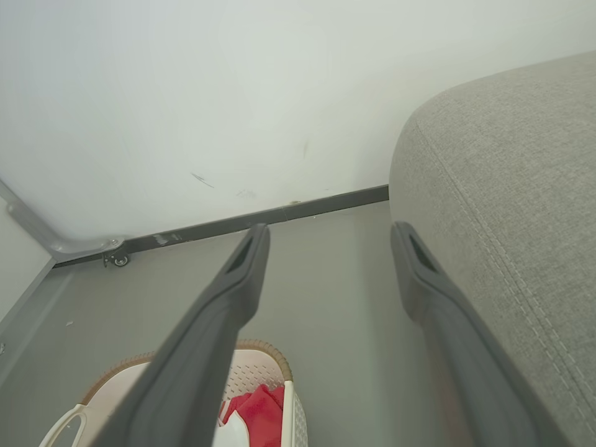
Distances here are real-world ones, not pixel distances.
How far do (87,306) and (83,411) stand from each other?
493 mm

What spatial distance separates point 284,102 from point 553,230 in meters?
0.56

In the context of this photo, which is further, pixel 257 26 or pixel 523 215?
pixel 257 26

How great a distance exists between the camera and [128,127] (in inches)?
27.83

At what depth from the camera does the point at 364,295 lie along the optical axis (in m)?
0.62

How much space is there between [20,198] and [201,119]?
0.57 m

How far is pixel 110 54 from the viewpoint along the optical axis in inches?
24.15

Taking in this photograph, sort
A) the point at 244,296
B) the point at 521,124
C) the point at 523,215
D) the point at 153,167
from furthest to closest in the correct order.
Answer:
the point at 153,167
the point at 521,124
the point at 523,215
the point at 244,296

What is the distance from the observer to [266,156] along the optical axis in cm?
73.7

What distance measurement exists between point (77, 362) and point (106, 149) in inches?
19.27

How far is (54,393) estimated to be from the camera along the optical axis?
2.082ft

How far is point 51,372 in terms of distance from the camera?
681 millimetres

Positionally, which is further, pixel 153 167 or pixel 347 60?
pixel 153 167

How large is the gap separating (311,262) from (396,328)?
0.25 meters

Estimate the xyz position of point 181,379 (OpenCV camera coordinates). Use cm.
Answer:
(-2.5, 3.3, 6.4)

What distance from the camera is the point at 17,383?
0.68m

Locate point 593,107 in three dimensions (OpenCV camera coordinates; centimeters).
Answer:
(24.3, -9.7, 23.8)

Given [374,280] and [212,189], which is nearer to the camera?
[374,280]

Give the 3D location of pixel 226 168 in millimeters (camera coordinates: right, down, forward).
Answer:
(-169, -131, 762)

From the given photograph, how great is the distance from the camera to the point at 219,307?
8.1 centimetres

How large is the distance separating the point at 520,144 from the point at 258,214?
0.67m

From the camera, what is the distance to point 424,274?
3.45 inches

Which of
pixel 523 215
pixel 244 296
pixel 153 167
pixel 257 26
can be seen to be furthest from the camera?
pixel 153 167
